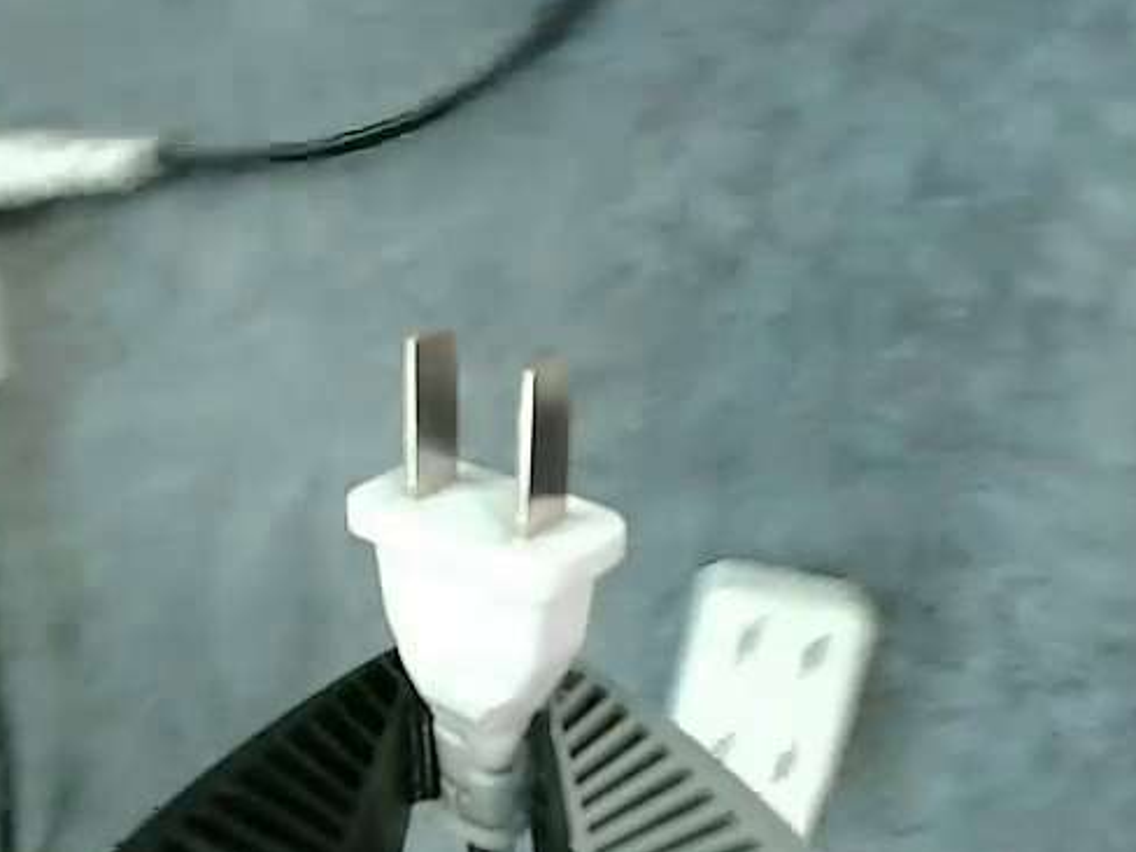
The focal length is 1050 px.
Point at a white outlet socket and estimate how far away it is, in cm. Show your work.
Pixel: (771, 687)
Endpoints: (675, 668), (853, 716)
Span in pixels = √((853 - 675)² + (716 - 668)²) = 184 px
Actual span ≈ 3.2 cm
Distance from the camera = focal length × actual span / span in pixels = 1050 × 3.2 / 184 = 18.3 cm
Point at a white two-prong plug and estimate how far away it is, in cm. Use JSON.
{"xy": [483, 566], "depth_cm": 10.5}
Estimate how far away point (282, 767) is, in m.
0.106
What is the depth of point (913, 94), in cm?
17.7
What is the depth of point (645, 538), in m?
0.205
